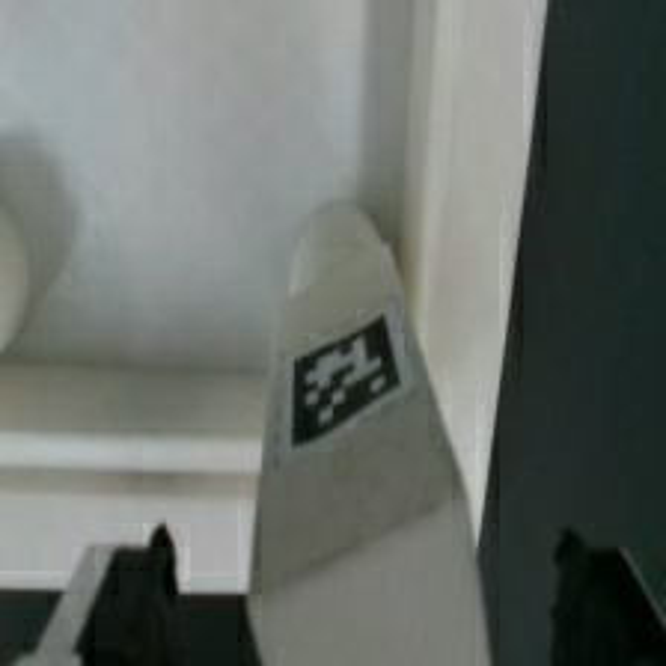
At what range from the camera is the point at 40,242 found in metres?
0.15

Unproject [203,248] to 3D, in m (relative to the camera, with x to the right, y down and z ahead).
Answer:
(-0.043, -0.014, 0.152)

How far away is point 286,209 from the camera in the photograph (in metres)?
0.15

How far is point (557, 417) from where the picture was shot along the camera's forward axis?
7.02 inches

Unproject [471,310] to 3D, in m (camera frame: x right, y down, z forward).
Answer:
(0.038, -0.003, 0.132)

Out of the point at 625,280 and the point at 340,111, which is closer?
the point at 340,111

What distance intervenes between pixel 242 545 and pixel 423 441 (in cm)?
8.7

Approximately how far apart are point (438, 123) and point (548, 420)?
0.09 meters

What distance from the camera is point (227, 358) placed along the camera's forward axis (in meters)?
0.16

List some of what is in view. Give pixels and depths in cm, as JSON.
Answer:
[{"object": "leg", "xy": [358, 447], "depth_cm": 7.9}]

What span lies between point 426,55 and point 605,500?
13.1 cm

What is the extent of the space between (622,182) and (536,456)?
0.06 metres

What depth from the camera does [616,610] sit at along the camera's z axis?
71 mm

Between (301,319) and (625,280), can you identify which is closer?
(301,319)

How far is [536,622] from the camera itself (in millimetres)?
202

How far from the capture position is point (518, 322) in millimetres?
168

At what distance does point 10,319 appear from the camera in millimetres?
141

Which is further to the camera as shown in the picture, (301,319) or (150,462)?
(150,462)
